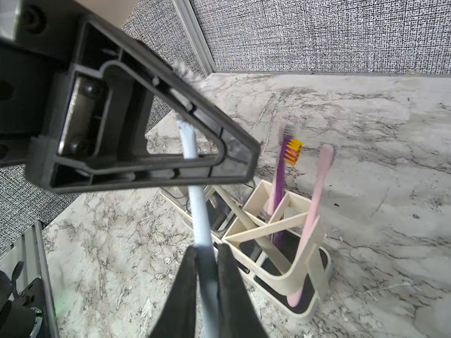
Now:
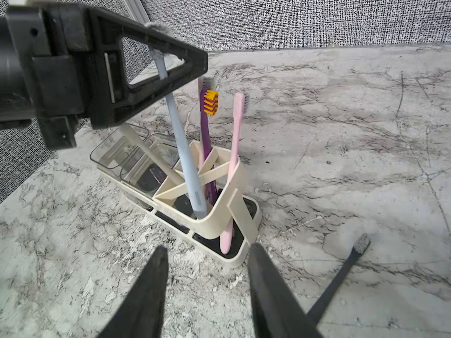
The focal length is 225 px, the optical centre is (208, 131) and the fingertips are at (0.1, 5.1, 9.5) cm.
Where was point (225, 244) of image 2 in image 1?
[293, 296]
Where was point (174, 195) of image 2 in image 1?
[243, 239]
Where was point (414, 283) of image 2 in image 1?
out of view
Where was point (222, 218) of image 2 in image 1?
[299, 276]
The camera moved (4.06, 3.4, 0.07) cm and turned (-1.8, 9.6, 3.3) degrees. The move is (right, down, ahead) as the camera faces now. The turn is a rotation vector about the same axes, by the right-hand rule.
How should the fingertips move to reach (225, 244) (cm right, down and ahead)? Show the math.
In image 1: (293, 296)
Lens distortion: small
With the camera's turn undone = (293, 296) rotated by (1.8, -9.6, -3.3) degrees = (259, 274)
Shift in x = 259 − 225 = 34 px
Pixels from centre = 259 − 208 = 51 px
Depth = (focal length × move right − pixels from centre × move ahead) ÷ shift = (225 × 4.06 − 51 × 0.07) ÷ 34 = (913.5 − 3.57) ÷ 34 = 909.93 ÷ 34 = 26.8 cm
Right of the camera ≈ 2.0 cm
Down from the camera ≈ 12.5 cm
From the fingertips = (right, down, depth) − fingertips = (2.0, 12.5, 26.8) − (0.1, 5.1, 9.5) = (1.9, 7.4, 17.3) cm
Would the fingertips close on that exact spot? no
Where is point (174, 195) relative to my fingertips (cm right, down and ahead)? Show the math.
In image 1: (243, 239)
Lens distortion: small
With the camera's turn undone = (243, 239) rotated by (1.8, -9.6, -3.3) degrees = (211, 228)
Shift in x = 211 − 174 = 37 px
Pixels from centre = 211 − 208 = 3 px
Depth = (focal length × move right − pixels from centre × move ahead) ÷ shift = (225 × 4.06 − 3 × 0.07) ÷ 37 = (913.5 − 0.21) ÷ 37 = 913.29 ÷ 37 = 24.7 cm
Right of the camera ≈ -3.7 cm
Down from the camera ≈ 6.6 cm
From the fingertips = (right, down, depth) − fingertips = (-3.7, 6.6, 24.7) − (0.1, 5.1, 9.5) = (-3.8, 1.5, 15.2) cm
Would the fingertips close on that exact spot? no
